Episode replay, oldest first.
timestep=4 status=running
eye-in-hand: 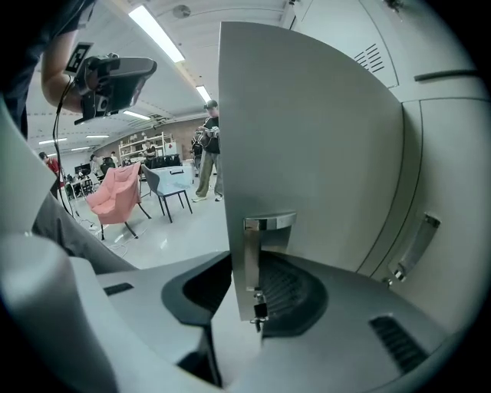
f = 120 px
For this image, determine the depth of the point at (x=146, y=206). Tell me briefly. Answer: 185 cm.
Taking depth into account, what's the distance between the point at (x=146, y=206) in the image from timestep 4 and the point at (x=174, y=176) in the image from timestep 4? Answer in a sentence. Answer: That's roughly 132 cm.
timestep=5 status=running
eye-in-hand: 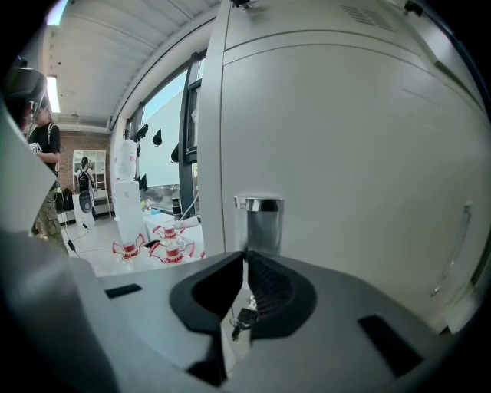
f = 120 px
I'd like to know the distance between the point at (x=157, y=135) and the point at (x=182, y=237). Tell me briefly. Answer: approx 156 cm
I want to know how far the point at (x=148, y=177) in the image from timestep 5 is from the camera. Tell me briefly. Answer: Roughly 158 cm from the viewpoint.
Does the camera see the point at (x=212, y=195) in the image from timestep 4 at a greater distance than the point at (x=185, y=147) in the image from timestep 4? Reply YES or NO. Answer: NO.
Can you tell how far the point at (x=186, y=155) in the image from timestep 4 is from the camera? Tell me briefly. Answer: About 445 cm from the camera.
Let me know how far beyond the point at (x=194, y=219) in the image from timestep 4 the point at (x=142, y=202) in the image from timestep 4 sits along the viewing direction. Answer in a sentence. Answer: The point at (x=142, y=202) in the image from timestep 4 sits 49 cm further back.
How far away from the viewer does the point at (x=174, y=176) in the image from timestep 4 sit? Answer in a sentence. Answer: Its depth is about 124 cm.
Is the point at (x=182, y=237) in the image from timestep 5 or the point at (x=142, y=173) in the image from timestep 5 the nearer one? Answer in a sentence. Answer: The point at (x=182, y=237) in the image from timestep 5 is closer to the camera.
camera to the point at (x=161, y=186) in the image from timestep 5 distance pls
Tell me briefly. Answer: 142 cm.
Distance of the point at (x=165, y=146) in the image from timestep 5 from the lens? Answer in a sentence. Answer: That's 128 cm.
